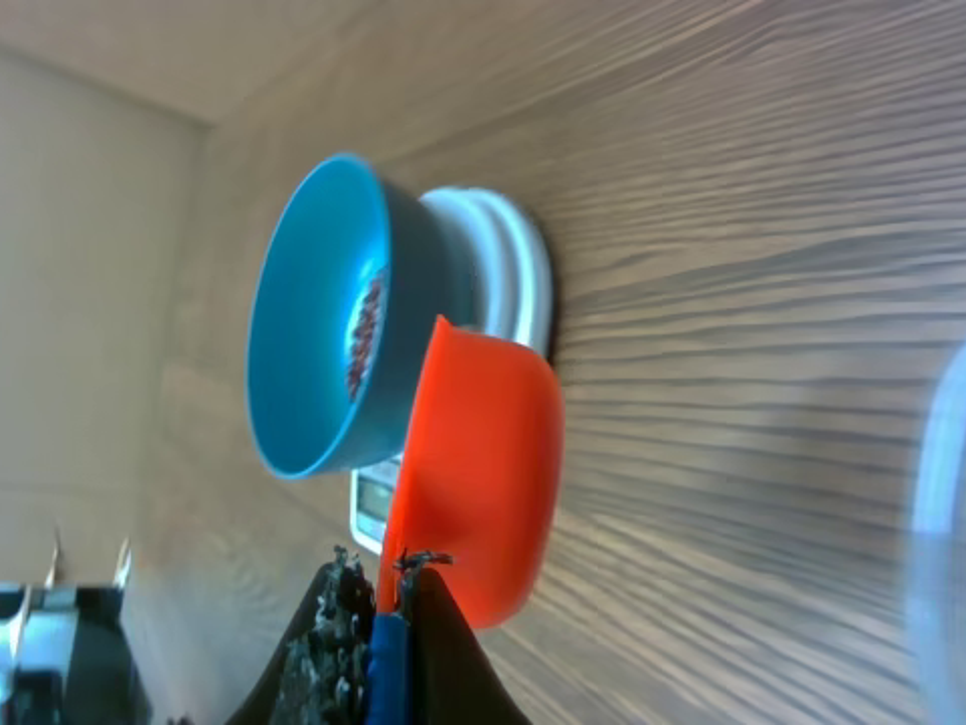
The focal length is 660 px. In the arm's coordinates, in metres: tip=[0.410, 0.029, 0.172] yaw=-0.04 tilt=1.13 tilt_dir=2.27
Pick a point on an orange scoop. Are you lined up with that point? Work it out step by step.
Orange scoop: at (477, 482)
Where the gripper would land, going straight down: (891, 585)
Gap right in the picture: about -0.008 m
Gap up in the picture: about 0.019 m
Picture right, in the arm's axes = (cos(yaw), sin(yaw)) = (cos(-0.04), sin(-0.04)) = (0.999, -0.040)
Picture up, in the arm's axes = (-sin(yaw), cos(yaw)) = (0.040, 0.999)
Move = gap right * picture right + gap up * picture up = -0.008 * (0.999, -0.040) + 0.019 * (0.040, 0.999) = (-0.007, 0.019) m
Goal = tip + move = (0.410, 0.029) + (-0.007, 0.019) = (0.403, 0.048) m
Distance to move = sqrt((-0.007)^2 + 0.019^2) = 0.02025 m
Lined up (within 0.02 m)? 0.02025 >= 0.02, so no
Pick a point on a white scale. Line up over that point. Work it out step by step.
White scale: at (488, 228)
Where the gripper would land, going straight down: (891, 585)
Gap right in the picture: about -0.133 m
Gap up in the picture: about 0.166 m
Picture right, in the arm's axes = (cos(yaw), sin(yaw)) = (cos(-0.04), sin(-0.04)) = (0.999, -0.040)
Picture up, in the arm's axes = (-sin(yaw), cos(yaw)) = (0.040, 0.999)
Move = gap right * picture right + gap up * picture up = -0.133 * (0.999, -0.040) + 0.166 * (0.040, 0.999) = (-0.126, 0.171) m
Goal = tip + move = (0.410, 0.029) + (-0.126, 0.171) = (0.284, 0.200) m
Distance to move = sqrt((-0.126)^2 + 0.171^2) = 0.212 m
Already lined up (within 0.02 m)? 0.212 >= 0.02, so no
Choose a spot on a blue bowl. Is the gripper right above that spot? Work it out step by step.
Blue bowl: at (357, 232)
Where the gripper would land, going straight down: (891, 585)
Gap right in the picture: about -0.222 m
Gap up in the picture: about 0.196 m
Picture right, in the arm's axes = (cos(yaw), sin(yaw)) = (cos(-0.04), sin(-0.04)) = (0.999, -0.040)
Picture up, in the arm's axes = (-sin(yaw), cos(yaw)) = (0.040, 0.999)
Move = gap right * picture right + gap up * picture up = -0.222 * (0.999, -0.040) + 0.196 * (0.040, 0.999) = (-0.214, 0.205) m
Goal = tip + move = (0.410, 0.029) + (-0.214, 0.205) = (0.196, 0.234) m
Distance to move = sqrt((-0.214)^2 + 0.205^2) = 0.296 m
Lined up (within 0.02 m)? 0.296 >= 0.02, so no
